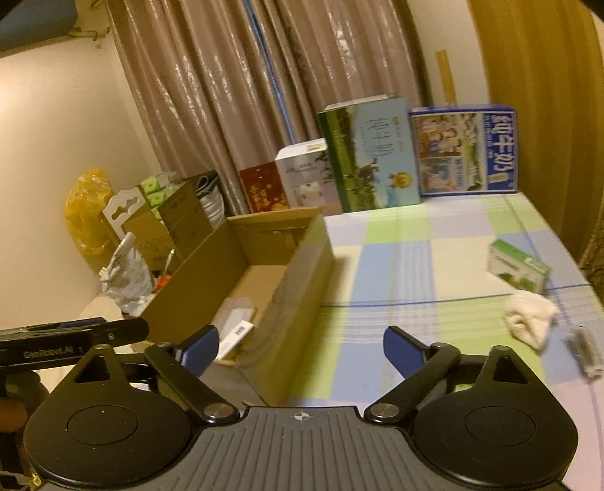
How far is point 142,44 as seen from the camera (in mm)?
1265

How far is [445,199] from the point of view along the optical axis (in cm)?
65.0

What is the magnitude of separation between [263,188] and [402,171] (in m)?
0.367

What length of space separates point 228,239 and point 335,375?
0.365 m

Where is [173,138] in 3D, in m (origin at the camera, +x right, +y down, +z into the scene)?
(-0.913, -0.877, 1.732)

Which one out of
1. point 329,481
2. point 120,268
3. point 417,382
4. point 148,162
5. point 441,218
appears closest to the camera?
point 329,481

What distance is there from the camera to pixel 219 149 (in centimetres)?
162.7

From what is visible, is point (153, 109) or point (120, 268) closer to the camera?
point (120, 268)

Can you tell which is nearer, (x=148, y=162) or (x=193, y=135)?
(x=193, y=135)

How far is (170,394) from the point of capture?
0.066 metres

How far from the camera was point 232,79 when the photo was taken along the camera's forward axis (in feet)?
4.558

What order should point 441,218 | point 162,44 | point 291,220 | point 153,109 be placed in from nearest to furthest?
point 291,220 < point 441,218 < point 162,44 < point 153,109

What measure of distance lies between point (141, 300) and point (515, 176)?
1385 mm

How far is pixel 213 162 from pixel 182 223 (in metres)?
0.570

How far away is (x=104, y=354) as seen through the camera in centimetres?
7.1

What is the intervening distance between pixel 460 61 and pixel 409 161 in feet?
1.615

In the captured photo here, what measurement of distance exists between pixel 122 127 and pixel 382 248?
6.549ft

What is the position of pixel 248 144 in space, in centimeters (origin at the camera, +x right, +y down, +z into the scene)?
(-33.4, -72.6, 164.2)

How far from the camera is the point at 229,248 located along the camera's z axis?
1.931 feet

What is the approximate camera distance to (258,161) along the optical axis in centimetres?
170.7

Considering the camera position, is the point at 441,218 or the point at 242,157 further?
the point at 242,157

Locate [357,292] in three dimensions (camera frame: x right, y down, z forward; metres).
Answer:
(0.099, 0.056, 0.490)

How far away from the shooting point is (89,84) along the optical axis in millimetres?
1214
